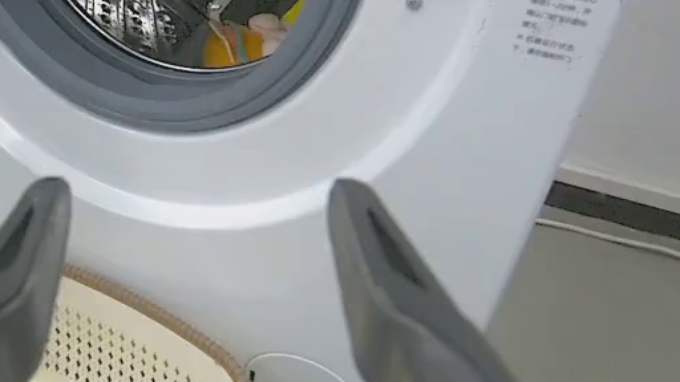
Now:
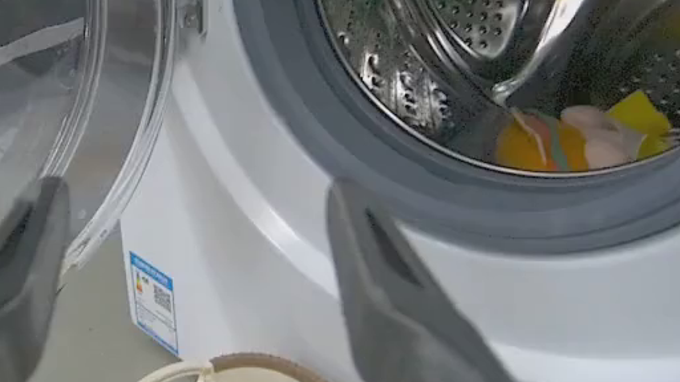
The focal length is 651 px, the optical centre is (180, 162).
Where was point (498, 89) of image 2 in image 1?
[212, 7]
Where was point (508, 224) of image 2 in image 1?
[188, 109]
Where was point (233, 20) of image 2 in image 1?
out of view
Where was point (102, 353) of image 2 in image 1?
out of view
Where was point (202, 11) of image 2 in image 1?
out of view
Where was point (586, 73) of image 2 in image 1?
out of view
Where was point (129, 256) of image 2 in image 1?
out of view
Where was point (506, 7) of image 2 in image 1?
out of view
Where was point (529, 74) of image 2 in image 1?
out of view
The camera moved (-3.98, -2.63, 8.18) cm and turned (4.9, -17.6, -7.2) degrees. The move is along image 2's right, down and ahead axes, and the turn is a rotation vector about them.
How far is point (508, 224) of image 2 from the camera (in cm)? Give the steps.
In image 1: (188, 109)
Lens distortion: small
Without the rotation = (188, 109) rotated by (-4.9, 17.6, 7.2) degrees = (398, 178)
Disparity in x = 398 − 508 = -110 px
Pixels from centre = 398 − 180 = 218 px
Depth = (focal length × move right − pixels from centre × move ahead) / disparity = (651 × (-3.98) − 218 × 8.18) / (-110) = (-2590.98 − 1783.24) / (-110) = -4374.22 / (-110) = 39.8 cm
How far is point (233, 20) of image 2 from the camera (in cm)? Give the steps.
In image 1: out of view, so can't triangulate
Estimated depth ≈ 49.0 cm
